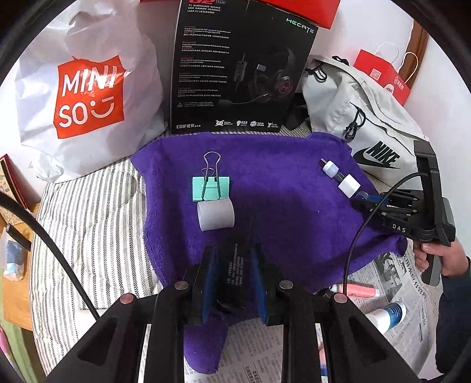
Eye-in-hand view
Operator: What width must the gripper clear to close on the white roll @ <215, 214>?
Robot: ~0.034 m
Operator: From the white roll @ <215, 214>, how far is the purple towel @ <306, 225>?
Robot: ~0.114 m
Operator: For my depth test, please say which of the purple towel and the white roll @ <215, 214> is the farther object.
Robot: The purple towel
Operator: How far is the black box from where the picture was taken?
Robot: ~0.188 m
